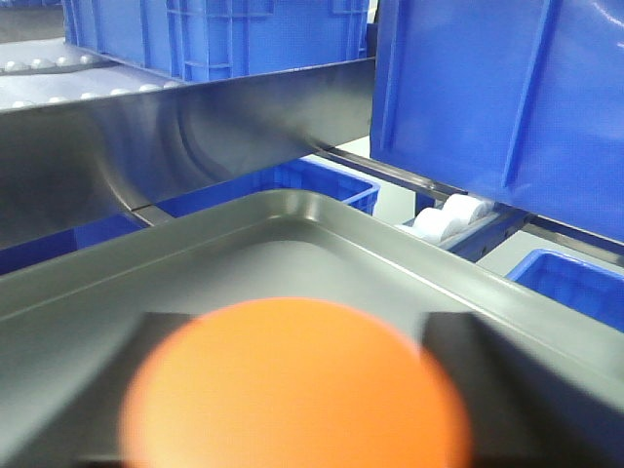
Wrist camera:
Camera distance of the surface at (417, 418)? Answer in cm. Close to 7.3 centimeters.
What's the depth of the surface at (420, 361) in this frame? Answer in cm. That's 8.5 centimeters.
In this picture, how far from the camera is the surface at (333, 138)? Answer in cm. It's roughly 54.1 centimeters from the lens.
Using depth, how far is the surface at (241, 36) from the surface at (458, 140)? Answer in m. That's roughly 0.328 meters.
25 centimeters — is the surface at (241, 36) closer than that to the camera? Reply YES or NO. NO
